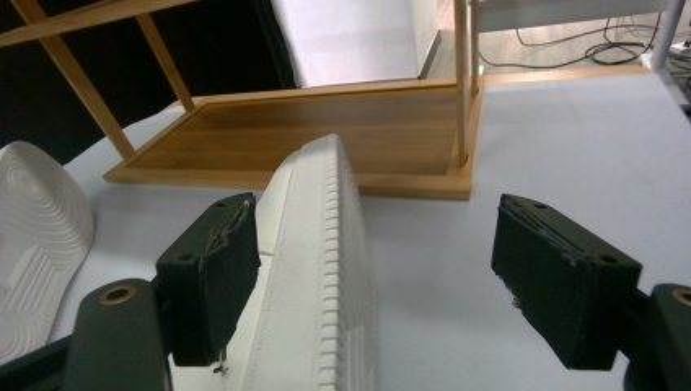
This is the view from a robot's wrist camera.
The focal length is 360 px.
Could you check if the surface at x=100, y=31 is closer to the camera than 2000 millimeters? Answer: yes
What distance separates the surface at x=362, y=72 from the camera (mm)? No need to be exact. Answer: The camera sees the surface at x=362, y=72 at a depth of 1952 millimeters.
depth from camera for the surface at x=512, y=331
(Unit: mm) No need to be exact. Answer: The surface at x=512, y=331 sits 206 millimeters from the camera.
